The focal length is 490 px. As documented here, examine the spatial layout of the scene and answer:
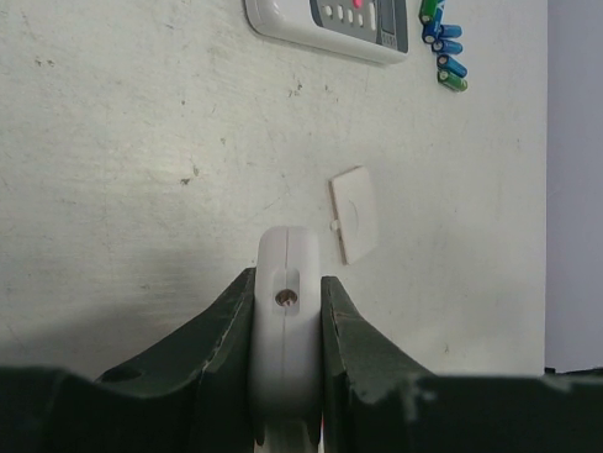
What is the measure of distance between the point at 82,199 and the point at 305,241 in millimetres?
74

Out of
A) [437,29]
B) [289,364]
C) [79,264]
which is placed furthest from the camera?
[437,29]

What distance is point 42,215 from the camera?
5.39 inches

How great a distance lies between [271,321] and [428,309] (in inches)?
10.97

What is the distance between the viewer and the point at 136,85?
0.528ft

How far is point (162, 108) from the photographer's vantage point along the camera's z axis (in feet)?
0.555

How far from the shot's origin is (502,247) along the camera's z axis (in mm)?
529

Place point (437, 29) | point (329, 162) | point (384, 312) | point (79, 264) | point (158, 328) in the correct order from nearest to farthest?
point (79, 264), point (158, 328), point (329, 162), point (384, 312), point (437, 29)

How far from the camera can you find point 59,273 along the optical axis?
14.1 cm

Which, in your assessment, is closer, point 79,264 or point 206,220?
point 79,264

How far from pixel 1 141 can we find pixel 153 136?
0.049 m

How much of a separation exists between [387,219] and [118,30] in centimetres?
19.9

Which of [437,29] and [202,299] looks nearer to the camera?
[202,299]

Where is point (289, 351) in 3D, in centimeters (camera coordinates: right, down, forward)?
(-0.2, 2.2, 8.7)

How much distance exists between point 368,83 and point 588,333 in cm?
63.3

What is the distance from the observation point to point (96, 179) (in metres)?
0.150

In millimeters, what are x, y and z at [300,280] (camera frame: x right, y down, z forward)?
(0, 12, 111)

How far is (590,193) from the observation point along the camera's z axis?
0.721m

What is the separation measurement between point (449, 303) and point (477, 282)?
0.078 metres

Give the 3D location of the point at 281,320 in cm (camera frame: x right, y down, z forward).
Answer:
(-0.4, 2.0, 10.6)

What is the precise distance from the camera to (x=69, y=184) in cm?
14.3

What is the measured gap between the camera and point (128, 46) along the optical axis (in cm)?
15.8

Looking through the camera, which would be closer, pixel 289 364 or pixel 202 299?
pixel 289 364
